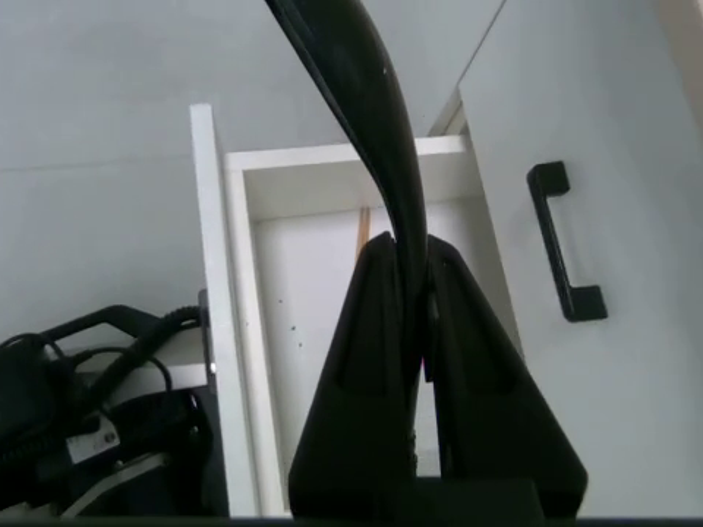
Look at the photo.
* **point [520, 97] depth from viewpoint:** 13.3 inches
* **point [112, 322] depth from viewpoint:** 26.9 inches
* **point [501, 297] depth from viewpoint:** 22.2 inches
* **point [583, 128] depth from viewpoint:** 10.8 inches
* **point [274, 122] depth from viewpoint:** 38.2 inches
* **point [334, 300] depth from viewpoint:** 21.7 inches
